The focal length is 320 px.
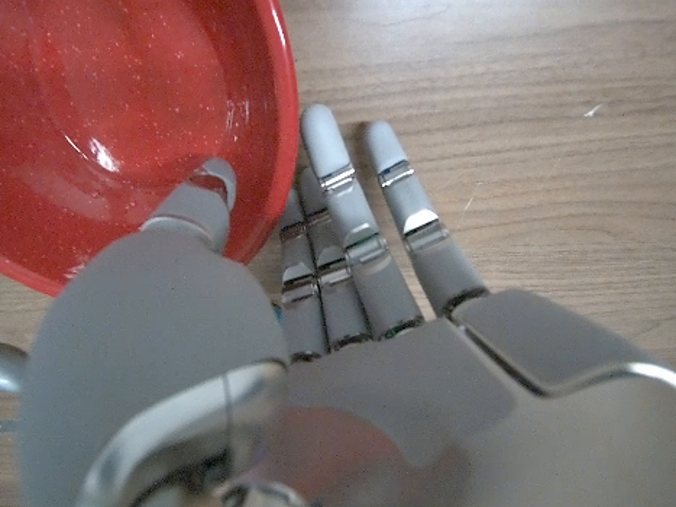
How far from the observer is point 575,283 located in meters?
0.227

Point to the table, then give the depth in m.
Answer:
(573, 125), 0.178 m

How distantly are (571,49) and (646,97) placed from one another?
0.156 ft

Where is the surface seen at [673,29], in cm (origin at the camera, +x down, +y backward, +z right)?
(-9.1, -16.2, 14.7)

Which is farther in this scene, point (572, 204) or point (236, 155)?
point (572, 204)

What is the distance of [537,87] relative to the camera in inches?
6.61

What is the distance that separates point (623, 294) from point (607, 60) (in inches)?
5.63

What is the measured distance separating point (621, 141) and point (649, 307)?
0.123 metres

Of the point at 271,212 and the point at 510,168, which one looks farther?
the point at 510,168

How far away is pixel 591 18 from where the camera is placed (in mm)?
157

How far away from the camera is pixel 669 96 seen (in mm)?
176

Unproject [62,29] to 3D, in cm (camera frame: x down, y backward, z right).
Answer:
(-9.4, -13.8, -12.6)

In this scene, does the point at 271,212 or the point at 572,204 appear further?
the point at 572,204

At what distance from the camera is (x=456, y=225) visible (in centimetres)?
19.9

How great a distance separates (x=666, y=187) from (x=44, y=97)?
1.086ft

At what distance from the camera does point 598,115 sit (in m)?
0.177

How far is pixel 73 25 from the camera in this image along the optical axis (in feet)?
0.451

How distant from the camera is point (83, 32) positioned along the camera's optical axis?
5.48 inches
